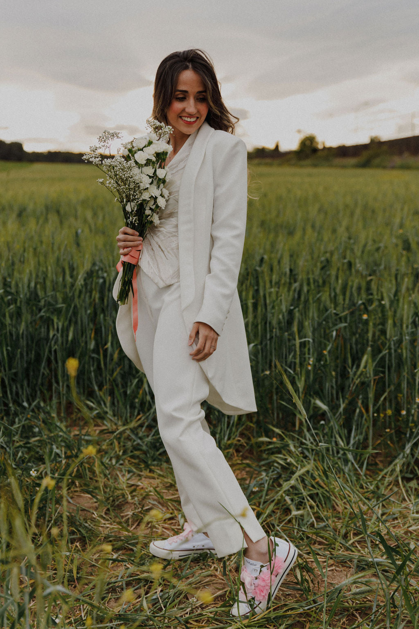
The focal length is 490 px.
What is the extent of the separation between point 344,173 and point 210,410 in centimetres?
2114

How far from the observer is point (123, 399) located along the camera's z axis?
2.39 meters

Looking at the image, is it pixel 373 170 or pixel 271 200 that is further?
pixel 373 170

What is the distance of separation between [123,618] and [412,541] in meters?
0.86

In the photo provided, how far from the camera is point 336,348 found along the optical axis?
239cm

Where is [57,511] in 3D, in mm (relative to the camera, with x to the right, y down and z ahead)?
(-528, 685, 1703)

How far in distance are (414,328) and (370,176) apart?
16.7 metres

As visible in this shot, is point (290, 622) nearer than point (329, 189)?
Yes

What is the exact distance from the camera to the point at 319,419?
2.41m

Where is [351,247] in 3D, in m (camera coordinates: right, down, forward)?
(1.07, -0.50, 3.67)

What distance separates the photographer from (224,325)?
4.77 feet

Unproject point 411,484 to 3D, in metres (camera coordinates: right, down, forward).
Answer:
(0.82, 0.69, 1.99)

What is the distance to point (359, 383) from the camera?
7.58ft

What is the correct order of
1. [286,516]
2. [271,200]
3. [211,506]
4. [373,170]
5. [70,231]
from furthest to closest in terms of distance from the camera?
[373,170] → [271,200] → [70,231] → [286,516] → [211,506]

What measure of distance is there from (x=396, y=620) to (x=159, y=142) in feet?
4.54

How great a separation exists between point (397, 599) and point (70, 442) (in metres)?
1.31

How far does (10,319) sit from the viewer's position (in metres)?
2.44

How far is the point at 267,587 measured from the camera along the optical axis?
1.33 meters

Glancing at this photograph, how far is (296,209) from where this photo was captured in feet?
19.4

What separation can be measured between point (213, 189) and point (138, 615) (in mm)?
1170

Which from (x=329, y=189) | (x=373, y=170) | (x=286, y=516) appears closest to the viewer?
(x=286, y=516)

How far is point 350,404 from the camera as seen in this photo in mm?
2320

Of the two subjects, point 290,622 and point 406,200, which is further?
point 406,200
